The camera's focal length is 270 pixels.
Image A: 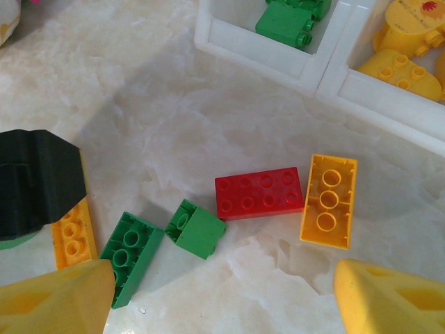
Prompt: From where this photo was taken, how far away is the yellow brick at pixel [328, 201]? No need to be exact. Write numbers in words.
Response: eight inches

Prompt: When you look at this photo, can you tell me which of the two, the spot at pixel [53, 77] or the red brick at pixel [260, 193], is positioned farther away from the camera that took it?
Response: the spot at pixel [53, 77]

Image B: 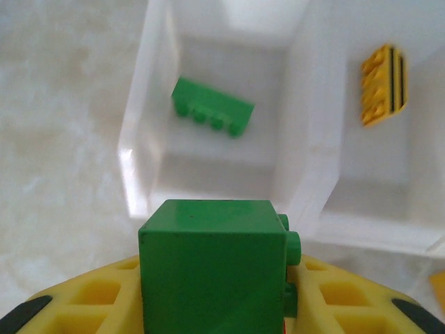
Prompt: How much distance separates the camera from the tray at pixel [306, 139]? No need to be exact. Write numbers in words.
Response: seven inches

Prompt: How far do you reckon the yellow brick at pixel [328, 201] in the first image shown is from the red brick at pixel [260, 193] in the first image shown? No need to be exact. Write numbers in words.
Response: two inches

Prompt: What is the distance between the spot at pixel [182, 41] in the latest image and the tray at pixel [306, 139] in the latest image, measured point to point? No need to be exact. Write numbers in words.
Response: six inches

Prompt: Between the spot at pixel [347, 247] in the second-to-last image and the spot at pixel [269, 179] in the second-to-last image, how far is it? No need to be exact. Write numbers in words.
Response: three inches

